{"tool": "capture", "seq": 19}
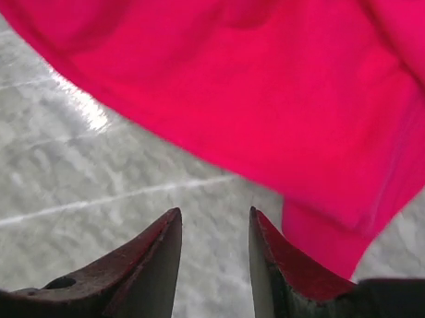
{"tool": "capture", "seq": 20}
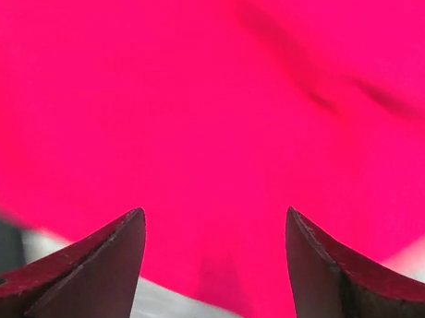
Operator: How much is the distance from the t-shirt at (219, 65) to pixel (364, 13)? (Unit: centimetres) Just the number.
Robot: 9.4
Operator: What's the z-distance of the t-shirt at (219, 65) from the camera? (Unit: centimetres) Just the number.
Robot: 22.4
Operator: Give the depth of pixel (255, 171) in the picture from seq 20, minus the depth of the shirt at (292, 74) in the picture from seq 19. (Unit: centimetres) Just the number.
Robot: 3.6
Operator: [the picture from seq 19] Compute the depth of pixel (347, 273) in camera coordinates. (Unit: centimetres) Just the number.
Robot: 21.3
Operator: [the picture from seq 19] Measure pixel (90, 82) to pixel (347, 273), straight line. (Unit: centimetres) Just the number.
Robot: 18.7
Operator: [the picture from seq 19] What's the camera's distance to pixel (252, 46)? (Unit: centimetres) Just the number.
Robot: 20.1
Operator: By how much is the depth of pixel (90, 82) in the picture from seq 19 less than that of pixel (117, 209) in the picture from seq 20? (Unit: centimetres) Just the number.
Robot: 3.5
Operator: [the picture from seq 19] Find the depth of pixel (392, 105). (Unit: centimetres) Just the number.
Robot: 19.4
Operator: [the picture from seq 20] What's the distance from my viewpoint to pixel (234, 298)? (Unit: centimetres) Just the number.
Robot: 25.4
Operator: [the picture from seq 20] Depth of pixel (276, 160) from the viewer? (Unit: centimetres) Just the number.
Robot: 23.6
